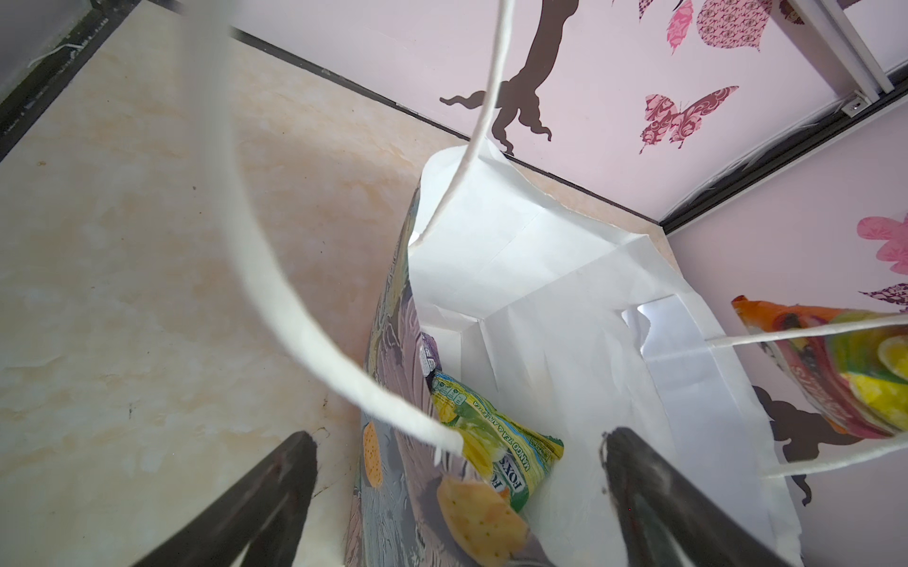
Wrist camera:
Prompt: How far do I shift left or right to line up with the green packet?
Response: Right by 4.6 centimetres.

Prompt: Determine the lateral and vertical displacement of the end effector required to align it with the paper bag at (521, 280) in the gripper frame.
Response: Right by 5.6 centimetres, then down by 4.1 centimetres.

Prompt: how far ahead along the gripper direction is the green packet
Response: 10.7 centimetres.

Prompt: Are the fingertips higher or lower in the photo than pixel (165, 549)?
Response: Higher.

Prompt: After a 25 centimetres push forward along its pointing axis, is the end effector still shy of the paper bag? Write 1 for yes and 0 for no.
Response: 0

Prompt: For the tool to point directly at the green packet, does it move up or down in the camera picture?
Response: Down.

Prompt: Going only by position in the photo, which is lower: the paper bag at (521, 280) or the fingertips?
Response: The fingertips.

